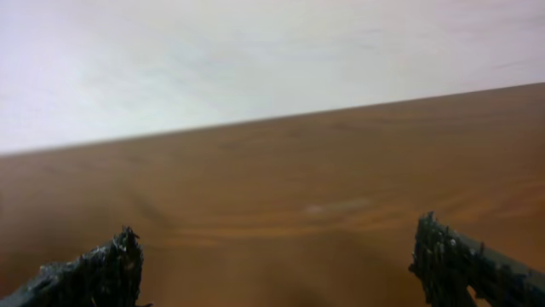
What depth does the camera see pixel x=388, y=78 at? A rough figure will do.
569 mm

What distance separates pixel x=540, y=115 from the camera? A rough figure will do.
457 mm

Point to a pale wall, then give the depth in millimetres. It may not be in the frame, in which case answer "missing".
x=256, y=60, 557 mm

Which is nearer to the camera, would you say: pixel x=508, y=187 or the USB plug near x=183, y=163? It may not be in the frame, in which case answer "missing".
missing

